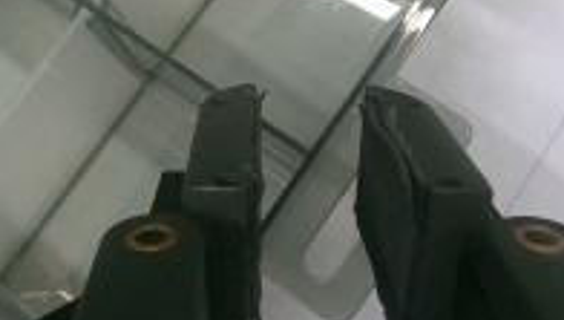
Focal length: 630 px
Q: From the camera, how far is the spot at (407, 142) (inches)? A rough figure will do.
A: 3 in
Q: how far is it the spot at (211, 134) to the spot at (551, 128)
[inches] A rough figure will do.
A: 4 in
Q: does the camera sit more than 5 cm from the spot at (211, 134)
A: Yep
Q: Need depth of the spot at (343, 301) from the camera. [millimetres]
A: 139 mm
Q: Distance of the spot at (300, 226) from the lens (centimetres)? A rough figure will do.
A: 14 cm
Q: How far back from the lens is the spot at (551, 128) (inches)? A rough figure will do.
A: 6 in
